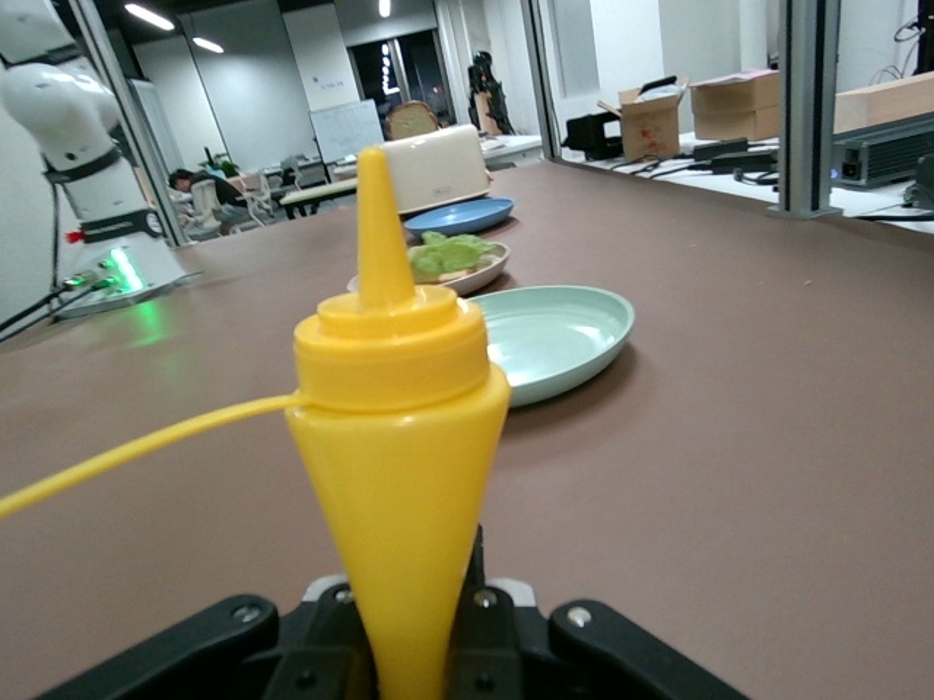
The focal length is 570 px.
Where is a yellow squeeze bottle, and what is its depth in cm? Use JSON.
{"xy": [397, 429], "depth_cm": 9.1}
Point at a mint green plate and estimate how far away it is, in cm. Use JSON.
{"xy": [556, 336], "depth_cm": 45.3}
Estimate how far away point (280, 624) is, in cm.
11.6
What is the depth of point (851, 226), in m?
0.571
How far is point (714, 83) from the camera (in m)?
1.386
